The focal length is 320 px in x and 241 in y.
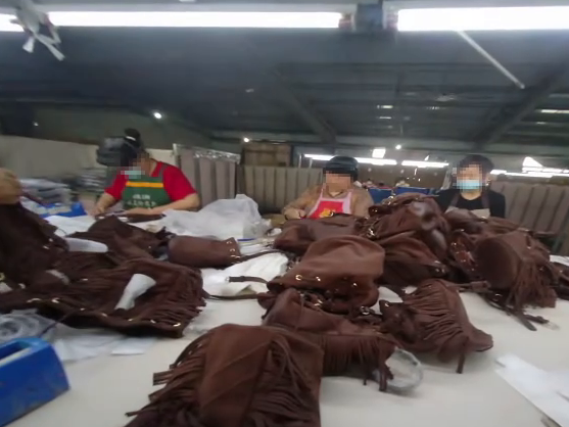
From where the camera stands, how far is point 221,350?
38.9cm

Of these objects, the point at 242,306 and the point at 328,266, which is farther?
the point at 242,306

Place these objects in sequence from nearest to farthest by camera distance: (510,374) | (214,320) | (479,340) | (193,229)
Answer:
1. (510,374)
2. (479,340)
3. (214,320)
4. (193,229)

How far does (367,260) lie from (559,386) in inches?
17.72

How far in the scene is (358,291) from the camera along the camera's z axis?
0.642m

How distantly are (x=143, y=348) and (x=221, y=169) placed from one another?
292.4 cm

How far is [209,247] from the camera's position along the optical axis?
1110mm

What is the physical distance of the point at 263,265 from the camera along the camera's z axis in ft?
3.322

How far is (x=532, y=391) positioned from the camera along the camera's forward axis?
40.0 centimetres

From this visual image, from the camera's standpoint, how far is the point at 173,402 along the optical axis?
37.6cm

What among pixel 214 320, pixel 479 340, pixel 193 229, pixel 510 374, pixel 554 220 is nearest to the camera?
pixel 510 374

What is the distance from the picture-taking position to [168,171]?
219.8cm

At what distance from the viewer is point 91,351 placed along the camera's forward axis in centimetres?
55.4

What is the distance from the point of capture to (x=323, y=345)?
46.6 cm

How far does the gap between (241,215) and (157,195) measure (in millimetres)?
709

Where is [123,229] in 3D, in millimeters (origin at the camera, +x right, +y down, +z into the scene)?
(-525, 86, 1178)

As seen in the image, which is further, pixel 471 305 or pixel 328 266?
pixel 471 305

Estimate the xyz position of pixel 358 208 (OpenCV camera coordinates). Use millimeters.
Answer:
(448, -32, 1922)

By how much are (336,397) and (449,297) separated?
1.145 feet

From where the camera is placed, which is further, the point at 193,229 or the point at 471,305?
the point at 193,229

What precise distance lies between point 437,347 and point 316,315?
0.227 meters

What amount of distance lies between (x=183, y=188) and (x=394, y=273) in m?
1.671

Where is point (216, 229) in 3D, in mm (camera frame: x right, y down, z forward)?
(-301, 107, 1550)
